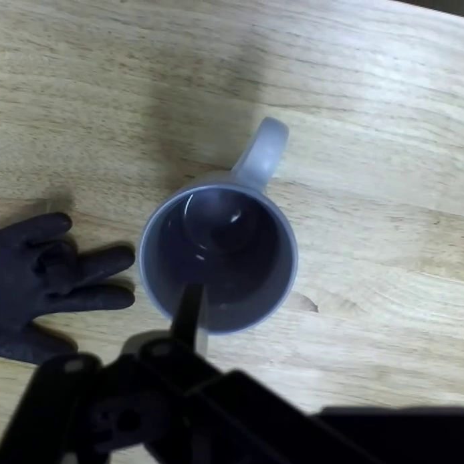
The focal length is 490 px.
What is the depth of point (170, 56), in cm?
35.0
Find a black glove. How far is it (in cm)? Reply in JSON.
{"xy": [13, 276], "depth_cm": 36.9}
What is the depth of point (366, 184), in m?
0.380
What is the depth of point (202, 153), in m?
0.369
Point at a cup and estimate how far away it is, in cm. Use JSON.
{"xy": [218, 243], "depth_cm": 37.9}
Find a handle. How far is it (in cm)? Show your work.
Location: (260, 159)
Edge pixels: (248, 145), (278, 163)
Size in pixels = sqrt((278 - 248)^2 + (163 - 145)^2) = 35 px
Physical size ≈ 1.9 cm
Depth = focal length * physical size / size in pixels = 490 * 1.9 / 35 = 26.6 cm
